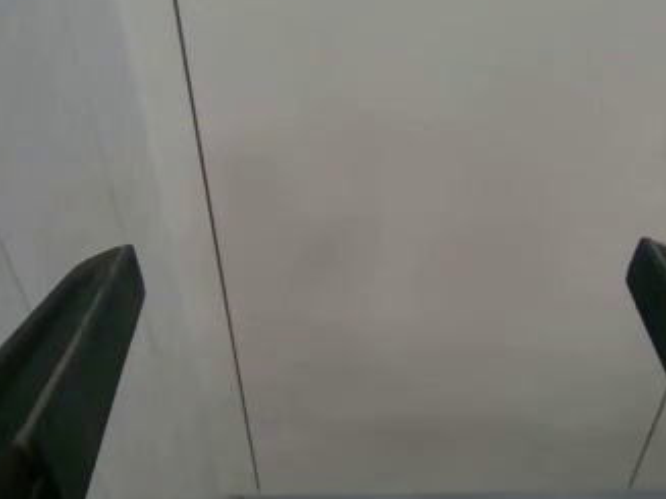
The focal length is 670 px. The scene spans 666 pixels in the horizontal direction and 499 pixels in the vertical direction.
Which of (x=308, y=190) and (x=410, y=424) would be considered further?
(x=410, y=424)

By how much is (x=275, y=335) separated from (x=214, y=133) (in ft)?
0.597

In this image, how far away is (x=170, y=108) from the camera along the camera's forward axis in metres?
0.425

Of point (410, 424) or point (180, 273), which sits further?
point (410, 424)

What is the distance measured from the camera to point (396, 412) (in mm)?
604

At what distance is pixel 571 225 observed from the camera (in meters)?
0.493

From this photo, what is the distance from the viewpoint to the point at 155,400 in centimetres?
45.1

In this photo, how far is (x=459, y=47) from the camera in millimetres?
414

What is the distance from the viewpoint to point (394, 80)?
0.424 m

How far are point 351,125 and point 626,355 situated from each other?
0.330 meters

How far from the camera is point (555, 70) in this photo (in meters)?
0.425

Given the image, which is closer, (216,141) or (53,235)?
(53,235)

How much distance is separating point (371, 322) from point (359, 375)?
63 mm

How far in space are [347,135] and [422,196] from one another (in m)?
0.072

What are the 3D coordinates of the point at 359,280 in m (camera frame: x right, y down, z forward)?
(0.021, 0.024, 0.514)

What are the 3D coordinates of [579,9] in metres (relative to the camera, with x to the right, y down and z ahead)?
(0.148, -0.144, 0.404)

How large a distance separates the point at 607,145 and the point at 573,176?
30 millimetres

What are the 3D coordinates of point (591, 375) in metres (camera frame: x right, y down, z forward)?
(0.234, 0.114, 0.587)

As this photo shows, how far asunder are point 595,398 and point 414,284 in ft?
0.755

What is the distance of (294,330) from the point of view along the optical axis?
542 mm

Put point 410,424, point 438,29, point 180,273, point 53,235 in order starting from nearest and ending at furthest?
point 53,235 < point 438,29 < point 180,273 < point 410,424

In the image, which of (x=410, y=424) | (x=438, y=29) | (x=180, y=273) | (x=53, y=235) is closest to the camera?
(x=53, y=235)

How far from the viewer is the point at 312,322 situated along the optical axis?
0.537 meters
